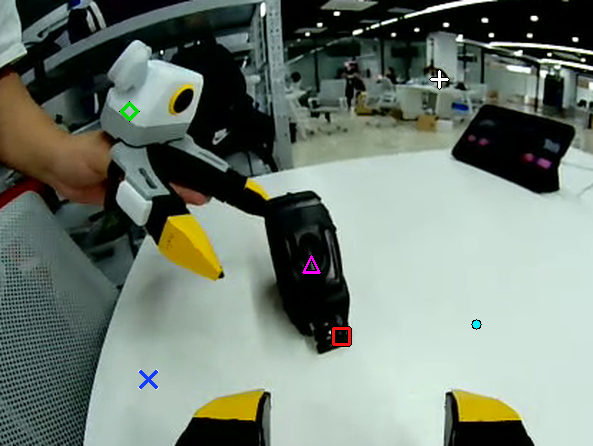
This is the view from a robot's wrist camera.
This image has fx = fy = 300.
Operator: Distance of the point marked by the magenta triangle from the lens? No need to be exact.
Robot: About 195 millimeters.
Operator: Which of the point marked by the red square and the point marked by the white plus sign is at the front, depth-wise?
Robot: The point marked by the red square.
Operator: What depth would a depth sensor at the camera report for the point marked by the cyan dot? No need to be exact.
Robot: About 181 millimeters.
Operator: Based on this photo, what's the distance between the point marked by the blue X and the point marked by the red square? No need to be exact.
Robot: About 152 millimeters.
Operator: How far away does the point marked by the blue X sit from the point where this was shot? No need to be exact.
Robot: About 189 millimeters.
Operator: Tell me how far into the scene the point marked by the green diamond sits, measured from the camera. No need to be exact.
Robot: About 193 millimeters.
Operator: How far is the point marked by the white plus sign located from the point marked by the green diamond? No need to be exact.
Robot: About 5560 millimeters.
